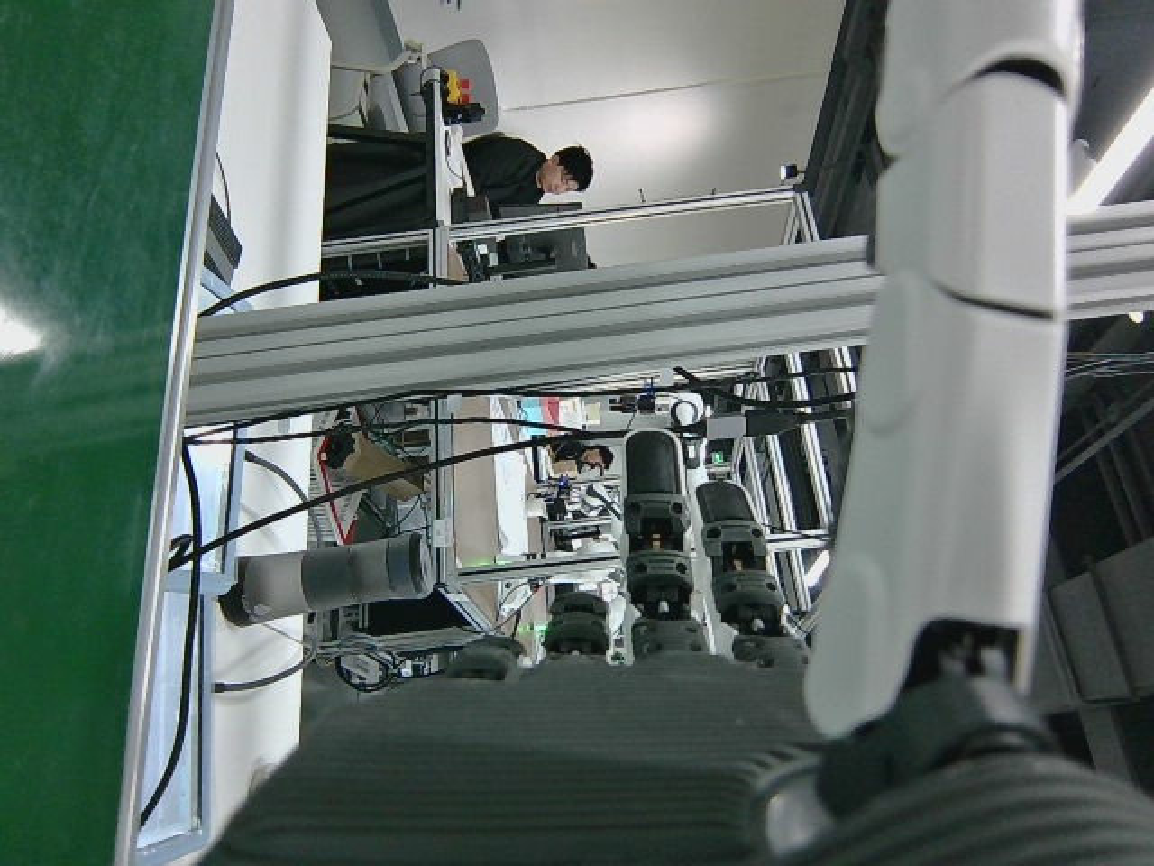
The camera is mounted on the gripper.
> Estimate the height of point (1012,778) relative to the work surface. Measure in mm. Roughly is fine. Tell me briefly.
It's 203 millimeters up.
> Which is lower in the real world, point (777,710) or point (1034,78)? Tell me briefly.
It's point (777,710).
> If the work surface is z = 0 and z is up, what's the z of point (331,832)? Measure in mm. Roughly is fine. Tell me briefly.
Its height is 138 millimeters.
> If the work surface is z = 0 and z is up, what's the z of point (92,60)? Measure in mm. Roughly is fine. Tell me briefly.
Its height is 0 millimeters.
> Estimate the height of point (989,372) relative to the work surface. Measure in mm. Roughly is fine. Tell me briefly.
Its height is 211 millimeters.
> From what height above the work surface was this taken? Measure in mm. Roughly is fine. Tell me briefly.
It's 169 millimeters up.
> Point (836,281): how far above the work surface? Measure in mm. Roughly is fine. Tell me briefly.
Its height is 324 millimeters.
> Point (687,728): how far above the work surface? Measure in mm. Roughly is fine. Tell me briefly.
It's 176 millimeters up.
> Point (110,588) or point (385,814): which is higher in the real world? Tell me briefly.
It's point (385,814).
